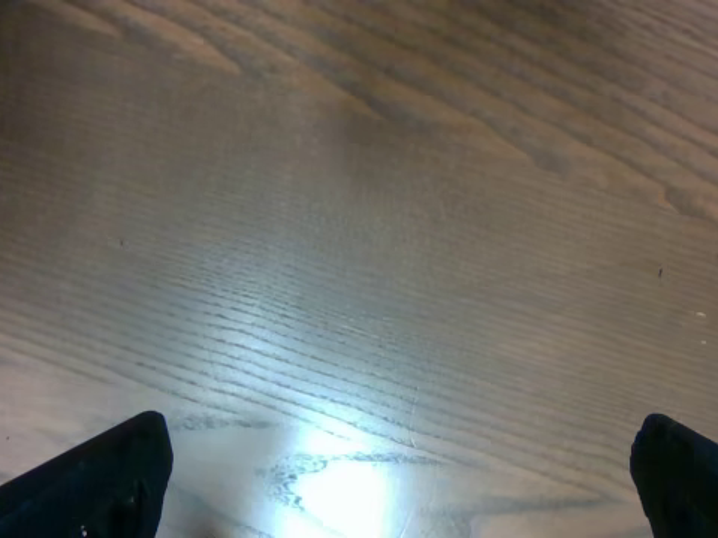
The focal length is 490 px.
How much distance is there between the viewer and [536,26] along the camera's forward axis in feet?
0.81

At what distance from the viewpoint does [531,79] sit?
25.2 cm

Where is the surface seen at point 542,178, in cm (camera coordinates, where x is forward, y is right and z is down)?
(26.0, 10.1, -5.0)

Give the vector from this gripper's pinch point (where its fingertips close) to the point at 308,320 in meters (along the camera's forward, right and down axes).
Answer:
(0.180, -0.034, -0.005)

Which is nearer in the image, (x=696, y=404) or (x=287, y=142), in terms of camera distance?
(x=287, y=142)

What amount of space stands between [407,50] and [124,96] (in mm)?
147

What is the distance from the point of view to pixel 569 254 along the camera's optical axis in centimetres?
26.7

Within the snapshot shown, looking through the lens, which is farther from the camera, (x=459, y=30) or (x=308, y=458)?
(x=308, y=458)

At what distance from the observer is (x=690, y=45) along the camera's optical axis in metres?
0.25

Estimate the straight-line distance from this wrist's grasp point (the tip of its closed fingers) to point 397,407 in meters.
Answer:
0.20

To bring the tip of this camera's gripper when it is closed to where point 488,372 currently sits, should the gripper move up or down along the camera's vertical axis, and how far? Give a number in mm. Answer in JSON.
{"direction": "down", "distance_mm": 27}

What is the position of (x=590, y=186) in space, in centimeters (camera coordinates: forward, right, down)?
(26.0, 12.9, -4.6)

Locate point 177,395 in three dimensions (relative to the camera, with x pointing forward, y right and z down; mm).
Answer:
(284, -102, 72)

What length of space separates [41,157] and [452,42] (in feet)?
0.72

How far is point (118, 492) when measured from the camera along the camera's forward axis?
0.283 ft

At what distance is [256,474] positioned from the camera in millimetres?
291

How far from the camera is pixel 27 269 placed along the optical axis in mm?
272

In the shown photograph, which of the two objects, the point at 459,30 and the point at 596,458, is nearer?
the point at 459,30

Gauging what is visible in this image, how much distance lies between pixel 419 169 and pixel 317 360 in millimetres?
121

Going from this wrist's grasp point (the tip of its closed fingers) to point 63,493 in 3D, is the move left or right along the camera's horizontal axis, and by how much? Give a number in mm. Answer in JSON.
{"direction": "left", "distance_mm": 49}

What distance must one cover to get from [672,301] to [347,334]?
191mm

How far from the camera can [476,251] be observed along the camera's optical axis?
10.53 inches

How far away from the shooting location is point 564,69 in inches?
9.86

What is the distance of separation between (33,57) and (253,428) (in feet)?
0.74

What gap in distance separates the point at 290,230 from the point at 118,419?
147mm
